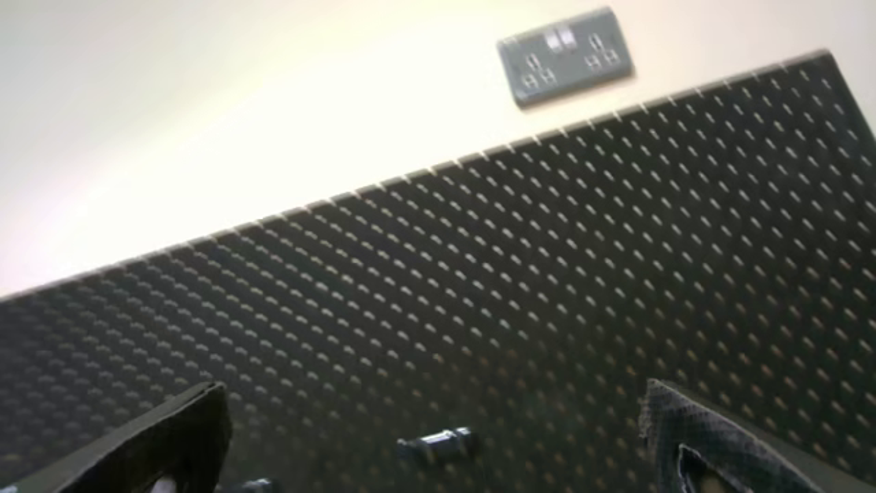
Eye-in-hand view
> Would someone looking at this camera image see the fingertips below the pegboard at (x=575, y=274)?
Yes.
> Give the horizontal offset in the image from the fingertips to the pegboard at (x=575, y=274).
12cm right, more or less.
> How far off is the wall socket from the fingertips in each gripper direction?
You'd move 12cm right, 3cm up and 42cm forward.
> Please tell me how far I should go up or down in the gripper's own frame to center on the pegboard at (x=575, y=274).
You'd move 13cm down.
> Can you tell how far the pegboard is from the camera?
The pegboard sits about 40cm away.
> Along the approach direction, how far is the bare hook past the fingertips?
I'd say 19cm.
